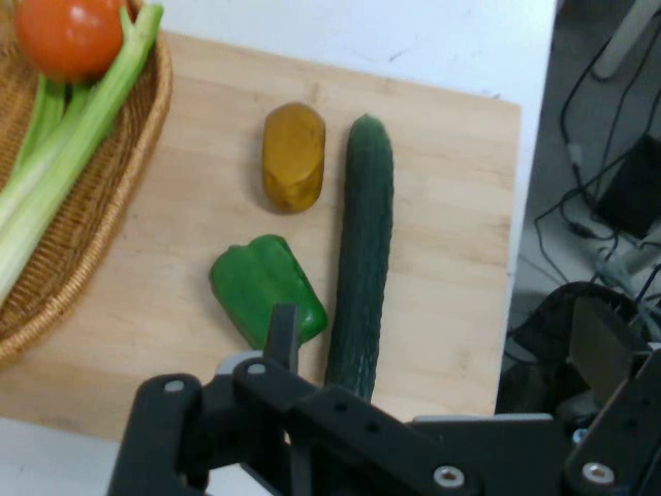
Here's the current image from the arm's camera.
(1) Which one is farther, camera-wise: the spot at pixel (43,405) or the spot at pixel (619,162)? Tell me briefly.
Solution: Probably the spot at pixel (619,162).
(2) Out of the pepper seen at (262,288) and the spot at pixel (541,369), which is closer in? Tell me briefly.
Solution: The pepper seen at (262,288), it seems.
(3) whats closer to the camera the spot at pixel (143,338) or the spot at pixel (359,446)
Tell me briefly.
Solution: The spot at pixel (359,446) is the nearer one.
(4) please estimate depth for the spot at pixel (315,373)
Tell me briefly.
Solution: Roughly 46.5 cm.
(5) Compute the depth of the spot at pixel (560,141) in camera coordinates. Tell me briefly.
Solution: That's 132.0 cm.
(6) how far is it the spot at pixel (143,338) to the pepper seen at (262,288)
Tell me briefly.
Solution: Estimated: 10.9 cm.
(7) Find the distance between the spot at pixel (315,373) and the spot at pixel (619,162). Tell me briefly.
Solution: Approximately 106.2 cm.
(8) Based on this photo, what's the distance between the spot at pixel (541,369) and the spot at pixel (43,405)? Tell me briefly.
Solution: 74.9 cm
